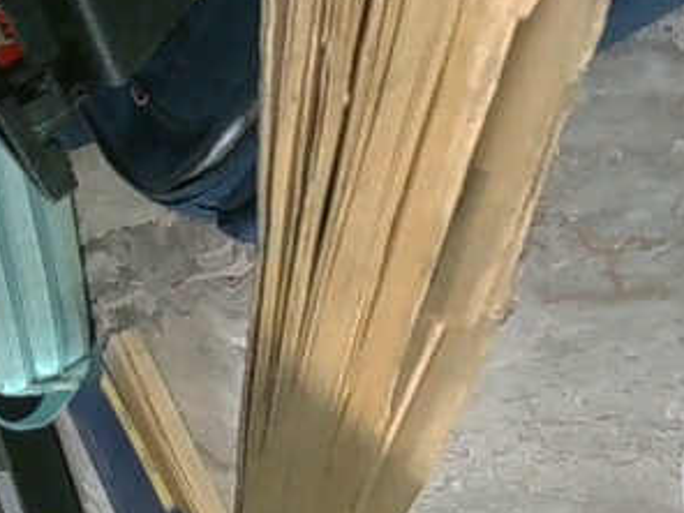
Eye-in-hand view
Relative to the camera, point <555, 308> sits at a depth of 317 millimetres.
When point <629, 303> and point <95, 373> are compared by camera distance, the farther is point <95, 373>.
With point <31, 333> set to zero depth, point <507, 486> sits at -214 millimetres.
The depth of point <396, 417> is 68 millimetres.
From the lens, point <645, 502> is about 307 millimetres away.
